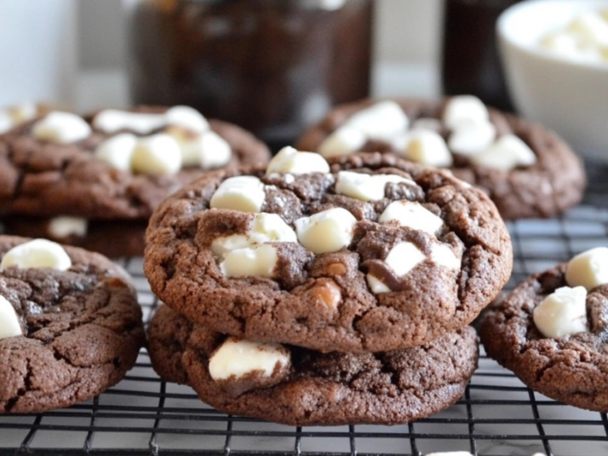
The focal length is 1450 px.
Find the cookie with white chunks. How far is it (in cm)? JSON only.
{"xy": [330, 252], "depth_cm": 33.3}
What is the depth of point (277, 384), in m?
0.325
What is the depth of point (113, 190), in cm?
41.3
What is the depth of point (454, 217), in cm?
35.0
